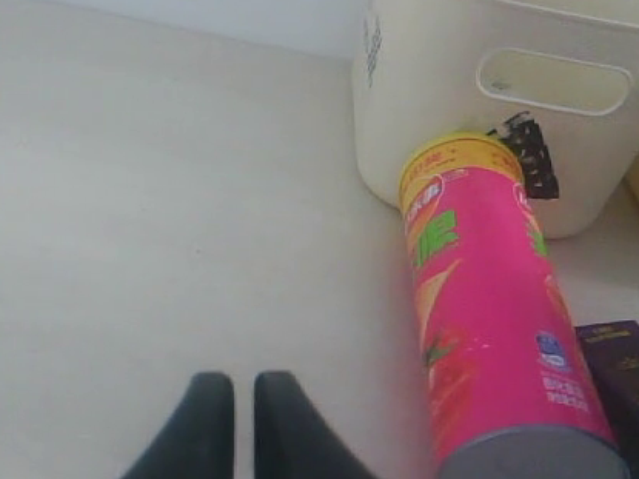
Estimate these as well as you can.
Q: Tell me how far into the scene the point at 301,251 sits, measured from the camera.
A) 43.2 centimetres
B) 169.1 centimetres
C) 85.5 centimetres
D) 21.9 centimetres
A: A
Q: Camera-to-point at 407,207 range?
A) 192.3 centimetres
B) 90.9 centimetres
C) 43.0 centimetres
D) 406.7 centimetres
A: C
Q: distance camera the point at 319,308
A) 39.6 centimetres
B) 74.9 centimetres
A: A
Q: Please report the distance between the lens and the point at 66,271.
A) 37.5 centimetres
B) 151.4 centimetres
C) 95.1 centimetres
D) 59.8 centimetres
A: A
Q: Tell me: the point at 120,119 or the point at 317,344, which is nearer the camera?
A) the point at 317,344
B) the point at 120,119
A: A
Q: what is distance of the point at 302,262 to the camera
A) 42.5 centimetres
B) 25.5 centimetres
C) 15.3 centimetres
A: A
